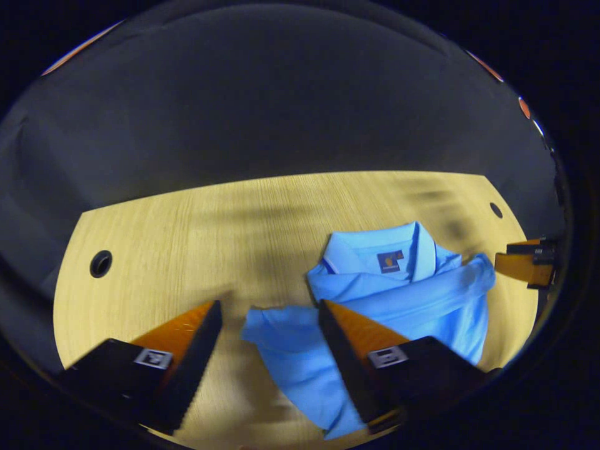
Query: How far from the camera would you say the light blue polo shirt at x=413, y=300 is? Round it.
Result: 20 centimetres
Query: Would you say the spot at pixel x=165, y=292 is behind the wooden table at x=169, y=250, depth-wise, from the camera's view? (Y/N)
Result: N
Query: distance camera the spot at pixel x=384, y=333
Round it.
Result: 9 centimetres
